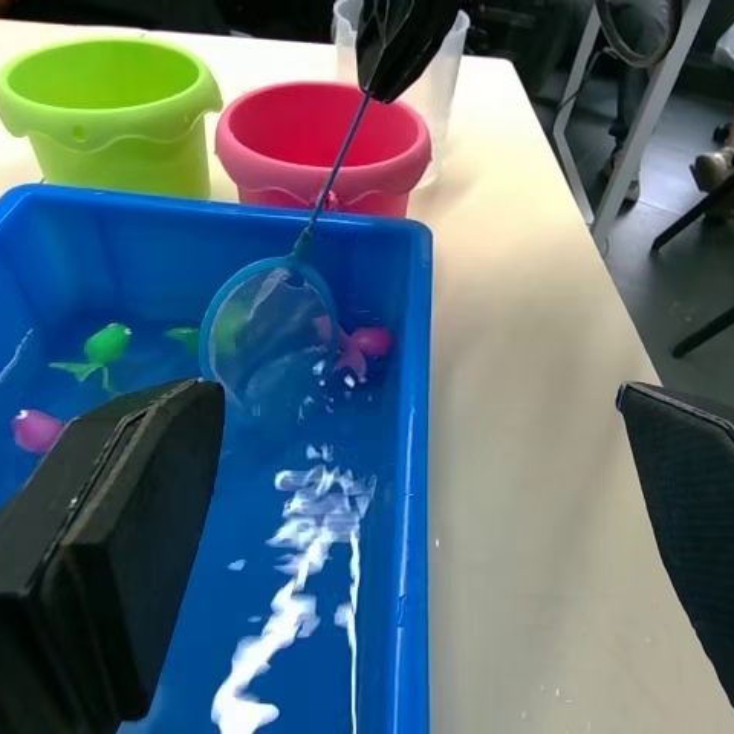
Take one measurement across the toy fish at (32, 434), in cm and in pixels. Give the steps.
Real size ≈ 1.5 cm
Edge pixels: (25, 450), (43, 413)
Apparent size = sqrt((43 - 25)^2 + (450 - 413)^2) = 41 px
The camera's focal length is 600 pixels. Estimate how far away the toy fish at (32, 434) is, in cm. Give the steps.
Depth = focal length * real size / apparent size = 600 * 1.5 / 41 = 22.0 cm
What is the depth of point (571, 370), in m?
0.32
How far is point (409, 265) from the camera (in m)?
0.25
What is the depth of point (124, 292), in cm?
28.0
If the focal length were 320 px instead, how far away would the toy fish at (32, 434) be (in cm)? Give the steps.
Depth = focal length * real size / apparent size = 320 * 1.5 / 41 = 11.7 cm
